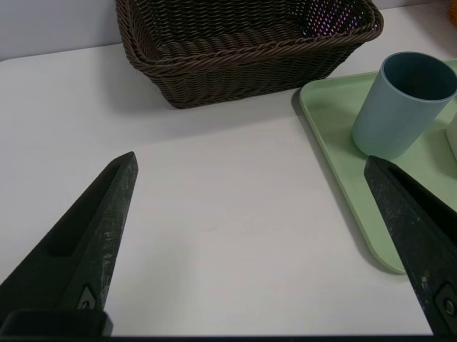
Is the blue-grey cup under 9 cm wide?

Yes

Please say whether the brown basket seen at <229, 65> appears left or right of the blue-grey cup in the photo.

left

